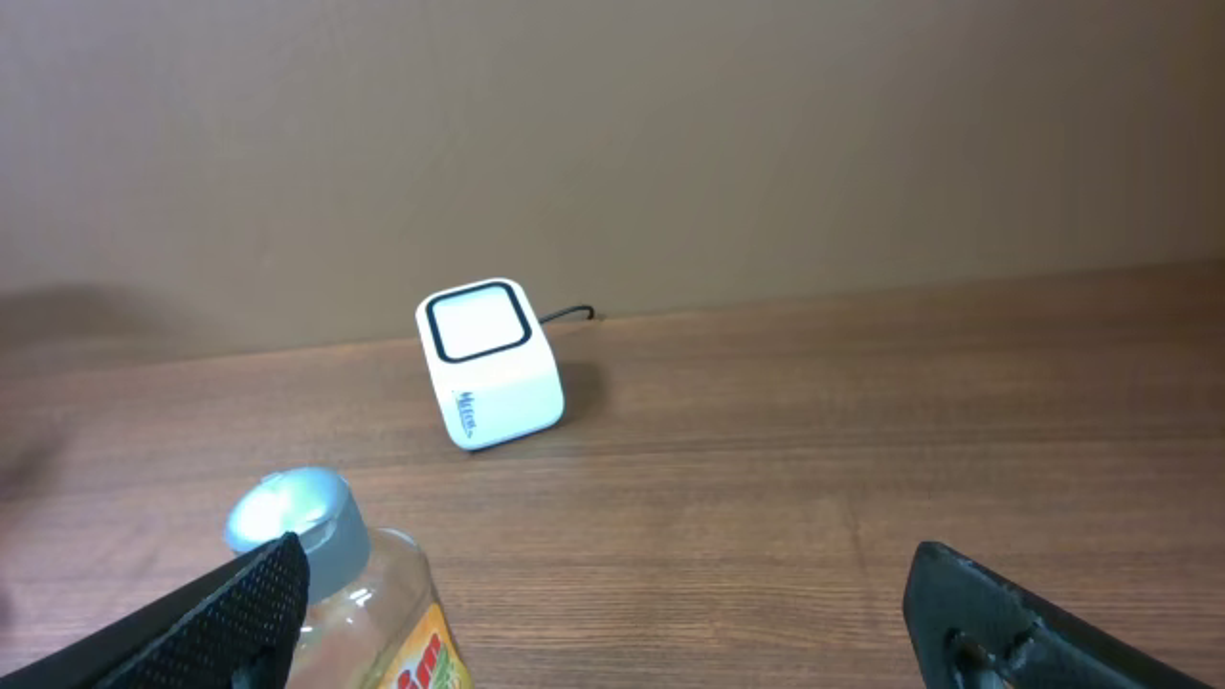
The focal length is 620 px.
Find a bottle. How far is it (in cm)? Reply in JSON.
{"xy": [376, 642], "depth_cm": 16.9}
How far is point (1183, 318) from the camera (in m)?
0.47
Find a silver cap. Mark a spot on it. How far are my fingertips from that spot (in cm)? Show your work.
Where the fingertips would meet: pixel (605, 571), depth: about 9.5 cm
Silver cap: pixel (299, 500), depth: about 16.0 cm
Forward = object depth - fingertip depth = 16.0 - 9.5 = 6.5 cm
Right of the fingertips: about -7.9 cm
Down from the fingertips: about 0.6 cm
Distance = sqrt(forward^2 + right^2 + down^2) = sqrt(6.5^2 + (-7.9)^2 + 0.6^2) = 10.2 cm
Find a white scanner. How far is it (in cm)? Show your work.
Position in the image: (490, 362)
Edges: (431, 379), (546, 344)
Apparent size = sqrt((546 - 431)^2 + (379 - 344)^2) = 120 px
Physical size: about 8.8 cm
Distance = focal length * physical size / apparent size = 620 * 8.8 / 120 = 45.5 cm
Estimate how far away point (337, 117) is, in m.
0.57
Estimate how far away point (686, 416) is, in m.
0.46
